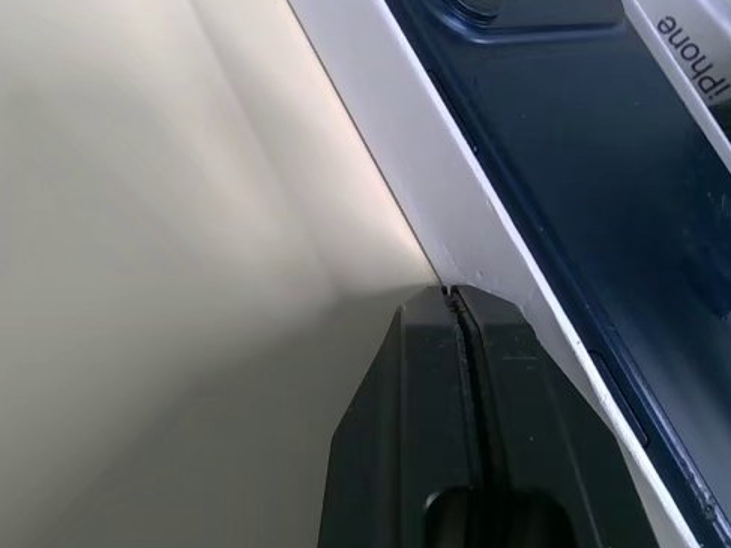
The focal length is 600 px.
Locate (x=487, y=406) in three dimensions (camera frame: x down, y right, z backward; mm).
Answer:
(14, 13, -64)

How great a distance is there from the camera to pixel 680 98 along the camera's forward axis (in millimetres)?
131

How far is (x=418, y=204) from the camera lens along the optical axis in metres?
0.103

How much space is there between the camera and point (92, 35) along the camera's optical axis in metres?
0.097

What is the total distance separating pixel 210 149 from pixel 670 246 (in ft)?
0.273

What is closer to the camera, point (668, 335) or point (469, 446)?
point (469, 446)

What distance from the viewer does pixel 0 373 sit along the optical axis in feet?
0.240

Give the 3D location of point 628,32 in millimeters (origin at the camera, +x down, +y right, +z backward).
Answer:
(-56, 61, -131)

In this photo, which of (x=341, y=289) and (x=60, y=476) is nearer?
(x=60, y=476)

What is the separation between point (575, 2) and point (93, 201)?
10.5 centimetres

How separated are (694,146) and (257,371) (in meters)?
0.105

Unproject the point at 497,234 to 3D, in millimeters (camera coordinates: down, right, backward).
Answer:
(-6, 21, -91)

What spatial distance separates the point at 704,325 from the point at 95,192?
102mm

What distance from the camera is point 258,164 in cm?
10.0

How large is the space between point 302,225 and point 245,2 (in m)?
0.047

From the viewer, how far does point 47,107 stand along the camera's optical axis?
0.088 m

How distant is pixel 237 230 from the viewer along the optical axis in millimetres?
95

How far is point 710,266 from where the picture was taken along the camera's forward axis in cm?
10.9

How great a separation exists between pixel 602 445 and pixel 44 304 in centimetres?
7.1

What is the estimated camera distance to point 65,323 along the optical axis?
79 mm
